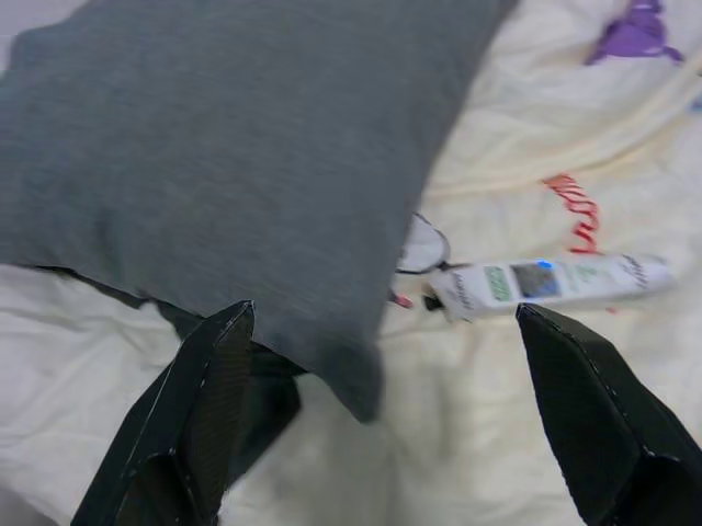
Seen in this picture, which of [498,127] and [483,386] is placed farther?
[498,127]

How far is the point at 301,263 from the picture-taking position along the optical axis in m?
0.188

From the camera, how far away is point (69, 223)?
0.686 feet

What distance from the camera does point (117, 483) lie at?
0.203 ft

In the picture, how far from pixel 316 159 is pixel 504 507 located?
0.218 m

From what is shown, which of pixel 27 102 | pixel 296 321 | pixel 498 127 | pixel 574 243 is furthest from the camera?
pixel 498 127

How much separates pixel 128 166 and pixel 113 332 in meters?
0.110

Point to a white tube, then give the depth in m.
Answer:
[547,283], 0.272 m

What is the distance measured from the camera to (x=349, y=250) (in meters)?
0.196

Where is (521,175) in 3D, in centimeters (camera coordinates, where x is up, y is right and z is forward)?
(6.5, 13.8, 36.0)

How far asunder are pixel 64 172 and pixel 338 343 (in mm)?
150

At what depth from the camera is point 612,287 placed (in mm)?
273

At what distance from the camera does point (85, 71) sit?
23.1cm

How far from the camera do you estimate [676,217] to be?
0.344m

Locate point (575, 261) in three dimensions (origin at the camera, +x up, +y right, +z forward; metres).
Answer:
(-0.003, 0.142, 0.282)

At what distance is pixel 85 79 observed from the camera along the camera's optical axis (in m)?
0.228

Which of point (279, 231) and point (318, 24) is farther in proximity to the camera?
point (318, 24)

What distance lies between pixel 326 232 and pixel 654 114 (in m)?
0.363
